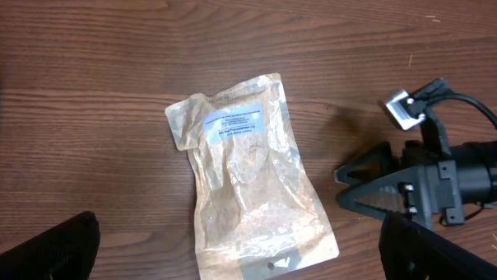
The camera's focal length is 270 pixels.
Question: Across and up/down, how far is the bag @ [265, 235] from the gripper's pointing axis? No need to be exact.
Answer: Right by 3 cm and down by 16 cm

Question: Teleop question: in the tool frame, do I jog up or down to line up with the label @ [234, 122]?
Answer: Down

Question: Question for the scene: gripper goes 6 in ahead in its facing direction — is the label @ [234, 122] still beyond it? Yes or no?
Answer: Yes

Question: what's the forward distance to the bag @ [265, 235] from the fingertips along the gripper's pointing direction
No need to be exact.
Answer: Roughly 15 cm

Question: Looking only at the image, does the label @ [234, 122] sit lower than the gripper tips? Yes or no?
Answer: No

